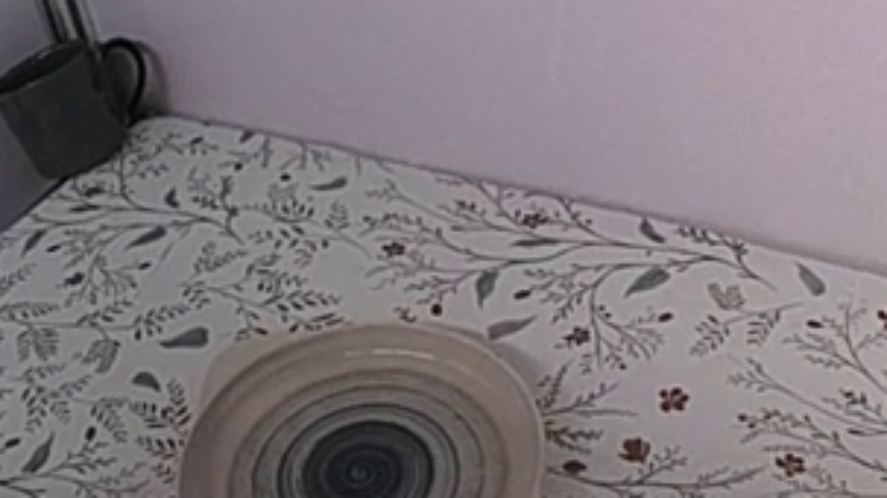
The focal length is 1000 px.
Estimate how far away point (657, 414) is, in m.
0.491
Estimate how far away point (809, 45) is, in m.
0.483
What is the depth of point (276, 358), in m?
0.553
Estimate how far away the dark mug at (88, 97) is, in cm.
82.5
